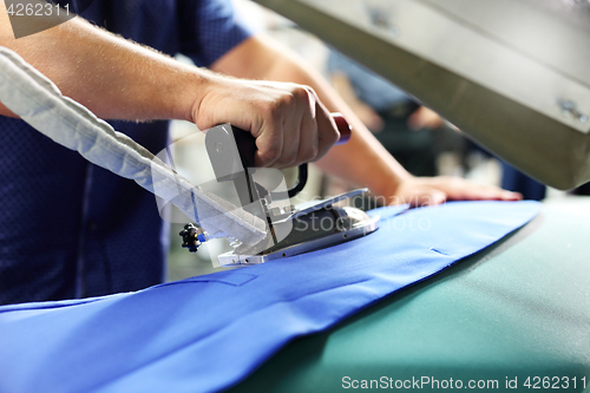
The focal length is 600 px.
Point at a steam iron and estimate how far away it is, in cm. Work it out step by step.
Location: (276, 205)
Endpoints: (215, 175), (361, 236)
Size in the image = √((361 − 215)² + (236 − 175)²) = 158 px
Physical size ≈ 13.5 cm
Distance = focal length × physical size ÷ size in the image = 600 × 13.5 ÷ 158 = 51.3 cm
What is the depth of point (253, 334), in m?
0.360
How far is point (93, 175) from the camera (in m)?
0.679
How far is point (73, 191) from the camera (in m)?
0.681
